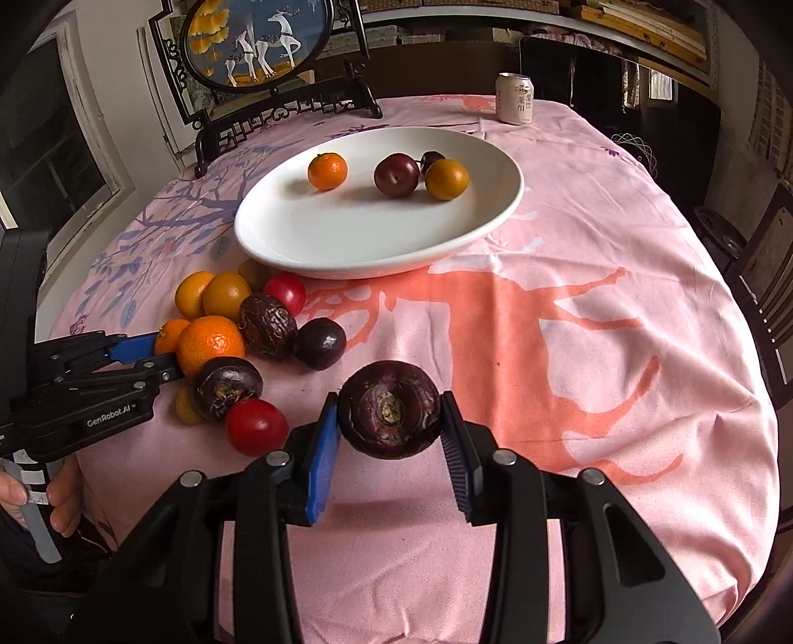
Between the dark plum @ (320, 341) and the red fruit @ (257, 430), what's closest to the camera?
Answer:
the red fruit
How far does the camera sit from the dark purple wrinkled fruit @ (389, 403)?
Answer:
around 10.7 centimeters
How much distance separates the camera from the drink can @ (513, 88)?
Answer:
around 34.5 centimeters
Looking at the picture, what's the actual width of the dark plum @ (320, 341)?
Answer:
around 2.7 centimeters
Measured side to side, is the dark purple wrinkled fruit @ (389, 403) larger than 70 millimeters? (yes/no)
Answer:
no
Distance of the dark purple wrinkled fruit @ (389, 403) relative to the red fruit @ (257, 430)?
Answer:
around 6.7 centimeters
